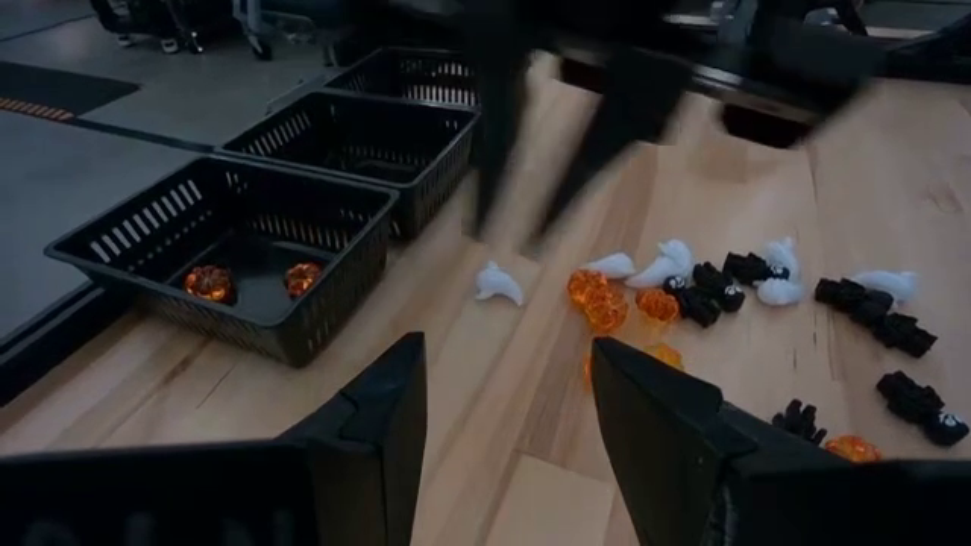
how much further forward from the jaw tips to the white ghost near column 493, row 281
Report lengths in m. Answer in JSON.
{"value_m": 0.172}
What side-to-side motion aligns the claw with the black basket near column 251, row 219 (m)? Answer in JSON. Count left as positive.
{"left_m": 0.175}
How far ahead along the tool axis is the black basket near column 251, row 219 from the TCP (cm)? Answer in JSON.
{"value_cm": 23.3}
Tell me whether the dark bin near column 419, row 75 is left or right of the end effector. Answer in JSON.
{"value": "left"}
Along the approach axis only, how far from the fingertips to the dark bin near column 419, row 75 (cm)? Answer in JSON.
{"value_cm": 41.4}
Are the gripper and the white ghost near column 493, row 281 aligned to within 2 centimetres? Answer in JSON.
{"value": false}
